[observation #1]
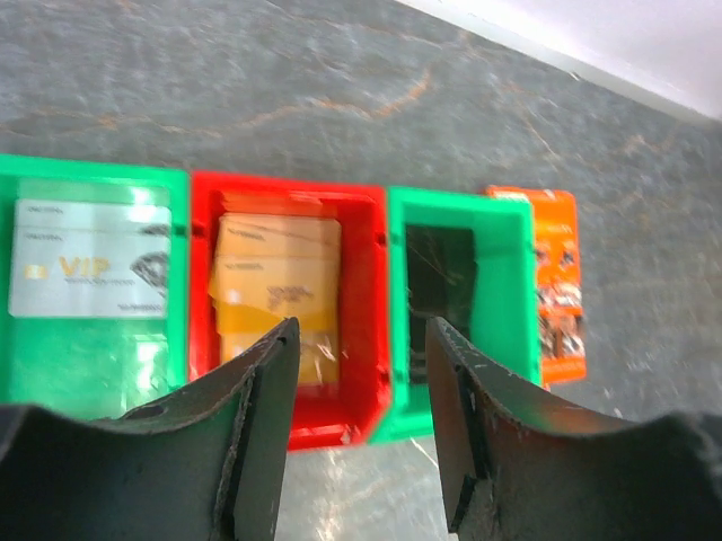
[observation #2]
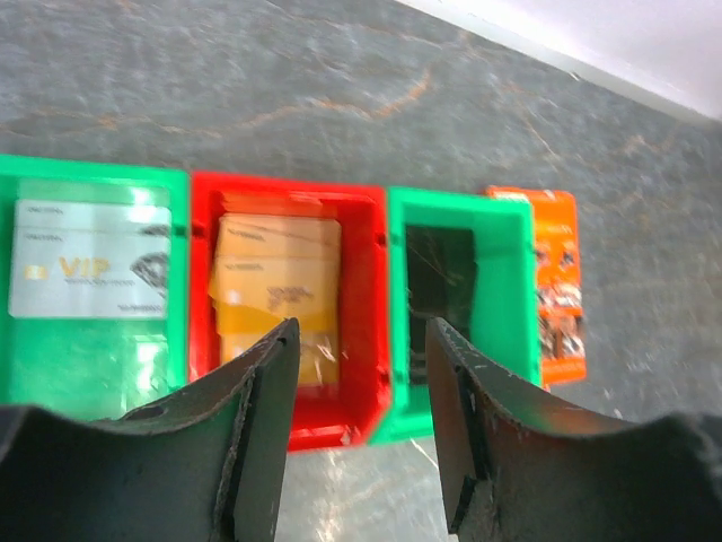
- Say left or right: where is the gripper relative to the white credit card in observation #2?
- right
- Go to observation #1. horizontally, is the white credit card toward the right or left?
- left
